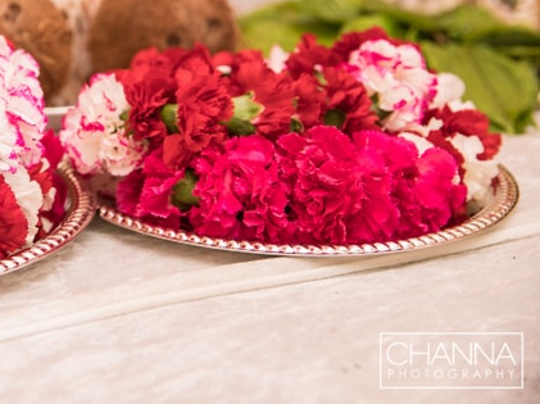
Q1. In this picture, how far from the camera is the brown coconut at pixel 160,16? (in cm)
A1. 134.2 centimetres

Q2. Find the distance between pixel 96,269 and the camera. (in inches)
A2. 43.6 inches

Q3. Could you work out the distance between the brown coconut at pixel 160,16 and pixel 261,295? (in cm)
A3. 31.9 centimetres

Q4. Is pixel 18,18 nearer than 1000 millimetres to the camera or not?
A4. No

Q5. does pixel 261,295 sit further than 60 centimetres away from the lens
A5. Yes

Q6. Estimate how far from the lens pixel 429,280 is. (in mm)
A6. 1095 millimetres

